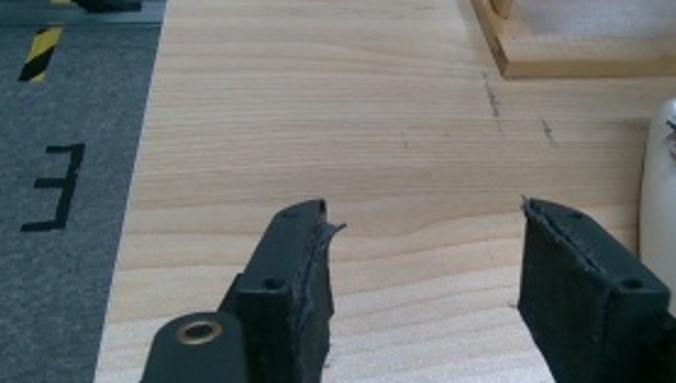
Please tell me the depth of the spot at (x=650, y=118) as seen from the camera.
approx. 9.2 inches
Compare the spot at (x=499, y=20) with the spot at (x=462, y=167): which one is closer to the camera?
the spot at (x=462, y=167)
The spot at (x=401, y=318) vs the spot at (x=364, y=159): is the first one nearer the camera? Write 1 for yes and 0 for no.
1
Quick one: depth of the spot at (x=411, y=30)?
approx. 10.6 inches
